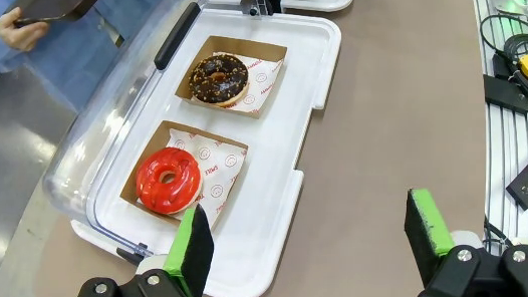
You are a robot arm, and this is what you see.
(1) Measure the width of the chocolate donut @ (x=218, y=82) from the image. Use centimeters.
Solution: roughly 8.9 centimeters
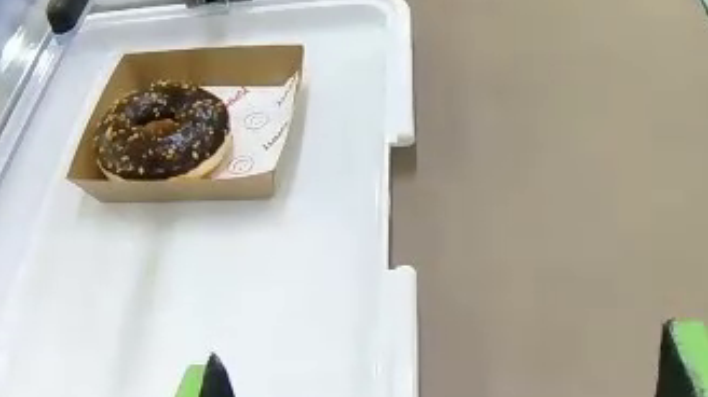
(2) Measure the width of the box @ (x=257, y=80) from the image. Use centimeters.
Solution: roughly 14.7 centimeters
